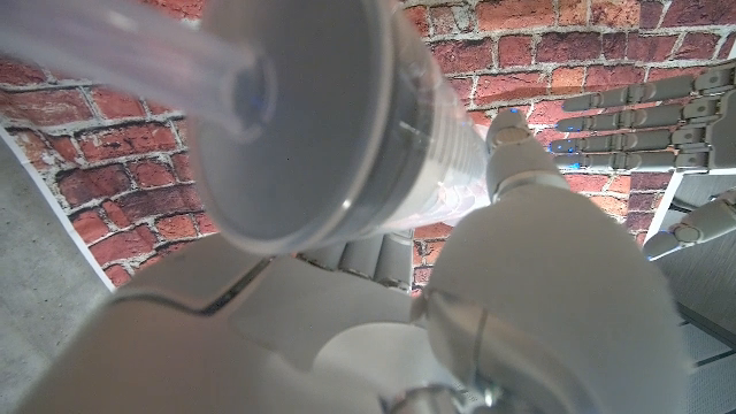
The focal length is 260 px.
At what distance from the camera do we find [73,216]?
18.24 inches

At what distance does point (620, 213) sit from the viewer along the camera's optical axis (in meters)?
0.840

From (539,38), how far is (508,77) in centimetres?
10.6

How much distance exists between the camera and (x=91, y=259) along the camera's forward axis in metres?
0.508

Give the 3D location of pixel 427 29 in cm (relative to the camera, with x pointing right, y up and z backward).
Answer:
(11.7, 36.7, -54.4)

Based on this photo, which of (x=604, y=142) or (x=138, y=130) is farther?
(x=138, y=130)

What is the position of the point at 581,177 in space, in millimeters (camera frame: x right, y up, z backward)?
(626, 106, -765)

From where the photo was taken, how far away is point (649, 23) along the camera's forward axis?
0.648 m

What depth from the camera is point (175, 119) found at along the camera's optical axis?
0.542 meters

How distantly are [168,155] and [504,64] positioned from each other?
0.780 meters

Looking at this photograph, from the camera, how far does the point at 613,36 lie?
631mm

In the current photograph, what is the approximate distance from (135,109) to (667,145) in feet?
2.717

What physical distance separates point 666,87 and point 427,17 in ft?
1.453

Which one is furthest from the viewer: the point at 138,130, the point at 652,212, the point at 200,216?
the point at 652,212

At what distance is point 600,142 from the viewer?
0.263 m

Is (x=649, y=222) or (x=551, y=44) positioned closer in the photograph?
(x=551, y=44)

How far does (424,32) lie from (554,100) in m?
0.362

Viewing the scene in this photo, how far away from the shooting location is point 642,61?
67.2 cm

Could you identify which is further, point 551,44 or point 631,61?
point 631,61

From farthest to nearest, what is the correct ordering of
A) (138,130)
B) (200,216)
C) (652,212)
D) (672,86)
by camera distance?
(652,212) → (200,216) → (138,130) → (672,86)

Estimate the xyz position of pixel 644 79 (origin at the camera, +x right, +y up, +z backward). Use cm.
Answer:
(73.6, 34.0, -69.1)

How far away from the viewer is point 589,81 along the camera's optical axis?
0.642m

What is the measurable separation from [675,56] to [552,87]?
0.404 meters
